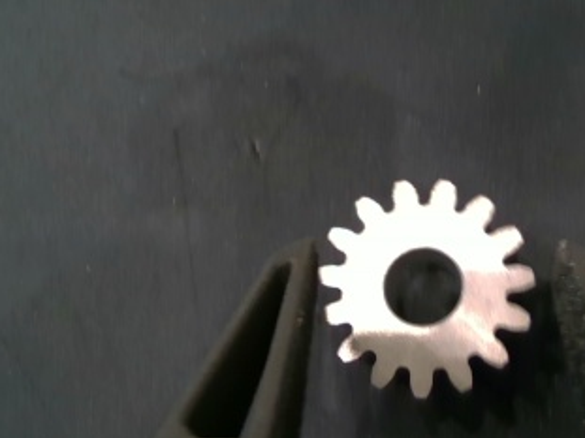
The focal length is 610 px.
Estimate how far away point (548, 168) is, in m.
0.142
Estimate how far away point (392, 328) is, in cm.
12.0
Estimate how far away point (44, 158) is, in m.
0.157
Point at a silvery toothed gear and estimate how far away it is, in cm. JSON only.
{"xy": [435, 232], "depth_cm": 12.2}
